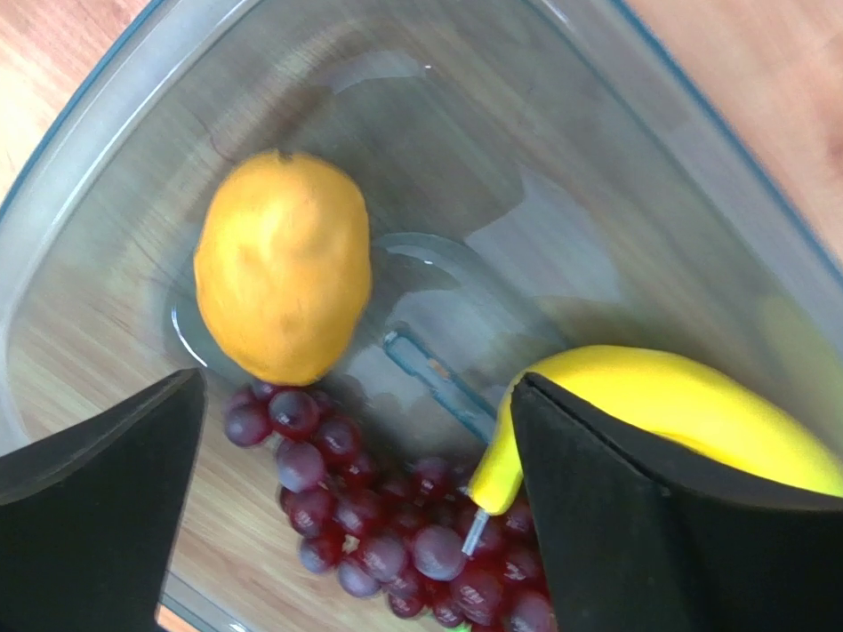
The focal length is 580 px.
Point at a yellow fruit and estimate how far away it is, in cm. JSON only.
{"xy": [282, 260], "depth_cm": 18.7}
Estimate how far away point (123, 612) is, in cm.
10.1
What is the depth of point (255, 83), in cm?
22.5
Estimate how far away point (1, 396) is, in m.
0.200
